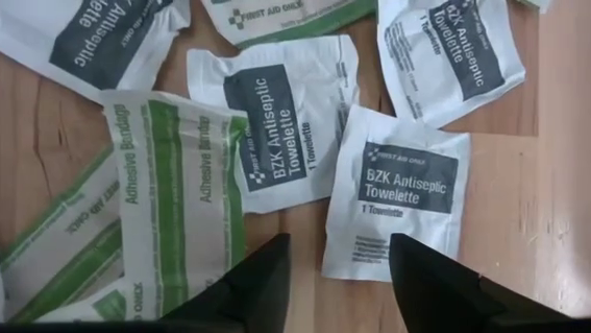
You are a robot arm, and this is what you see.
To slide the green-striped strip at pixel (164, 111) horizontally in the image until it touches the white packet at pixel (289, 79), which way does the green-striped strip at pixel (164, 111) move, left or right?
right
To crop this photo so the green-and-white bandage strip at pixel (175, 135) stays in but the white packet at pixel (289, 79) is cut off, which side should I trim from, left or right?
right
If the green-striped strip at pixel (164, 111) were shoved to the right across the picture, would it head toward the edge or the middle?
the middle
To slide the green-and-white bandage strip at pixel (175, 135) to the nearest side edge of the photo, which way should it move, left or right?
left
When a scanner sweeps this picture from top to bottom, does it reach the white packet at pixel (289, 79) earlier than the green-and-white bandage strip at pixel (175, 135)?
yes
